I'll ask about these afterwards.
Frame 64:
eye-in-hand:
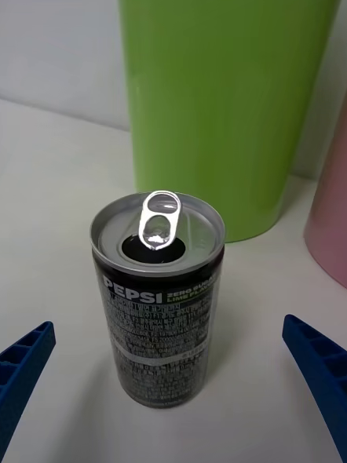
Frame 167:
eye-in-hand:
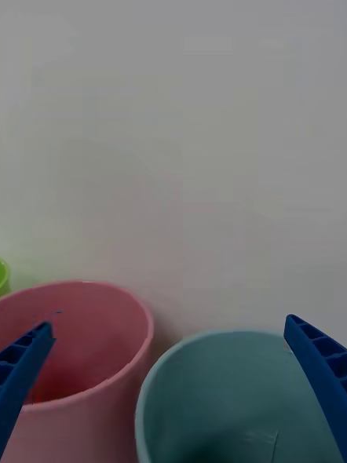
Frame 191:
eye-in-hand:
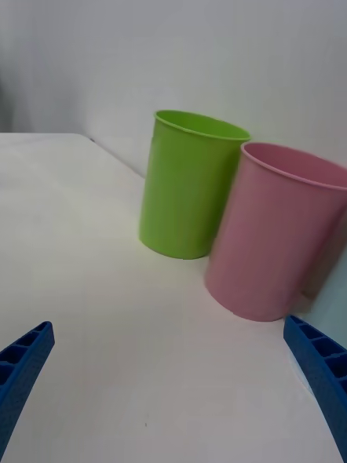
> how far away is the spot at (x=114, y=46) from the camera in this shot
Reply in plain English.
It's 31.5 in away.
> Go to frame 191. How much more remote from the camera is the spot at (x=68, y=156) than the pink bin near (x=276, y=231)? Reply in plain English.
Something like 18.9 in.
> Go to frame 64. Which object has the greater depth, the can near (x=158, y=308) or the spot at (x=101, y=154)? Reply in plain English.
The spot at (x=101, y=154) is further away.
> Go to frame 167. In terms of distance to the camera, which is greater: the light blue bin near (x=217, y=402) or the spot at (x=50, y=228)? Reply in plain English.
The farther one is the spot at (x=50, y=228).
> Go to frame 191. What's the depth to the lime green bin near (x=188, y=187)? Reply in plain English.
Looks like 19.0 in.
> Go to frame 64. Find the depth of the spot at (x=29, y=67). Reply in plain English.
The depth is 20.8 in.
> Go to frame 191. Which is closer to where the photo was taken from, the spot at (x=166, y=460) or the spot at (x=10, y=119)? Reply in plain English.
Looks like the spot at (x=166, y=460).
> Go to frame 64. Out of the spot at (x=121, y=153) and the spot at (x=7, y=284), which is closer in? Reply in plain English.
Pretty sure it's the spot at (x=7, y=284).
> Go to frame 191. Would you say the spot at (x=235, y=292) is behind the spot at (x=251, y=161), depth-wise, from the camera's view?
Yes.
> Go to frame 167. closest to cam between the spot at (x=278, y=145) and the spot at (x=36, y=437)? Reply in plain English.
The spot at (x=36, y=437), it seems.
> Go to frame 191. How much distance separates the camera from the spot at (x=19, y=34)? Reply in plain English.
Looks like 46.6 in.
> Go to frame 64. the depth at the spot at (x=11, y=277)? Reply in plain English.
About 9.3 in from the camera.
